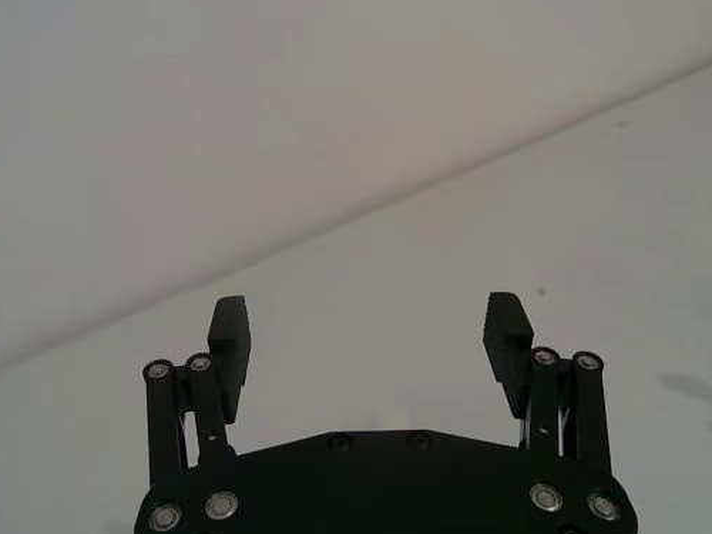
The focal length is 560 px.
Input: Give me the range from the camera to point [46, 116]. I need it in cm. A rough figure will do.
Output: It's roughly 31 centimetres from the lens.
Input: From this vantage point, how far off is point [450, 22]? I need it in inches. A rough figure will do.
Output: It's 16 inches away.
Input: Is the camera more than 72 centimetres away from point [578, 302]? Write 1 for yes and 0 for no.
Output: 0
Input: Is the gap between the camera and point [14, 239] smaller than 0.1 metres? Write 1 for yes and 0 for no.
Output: 0
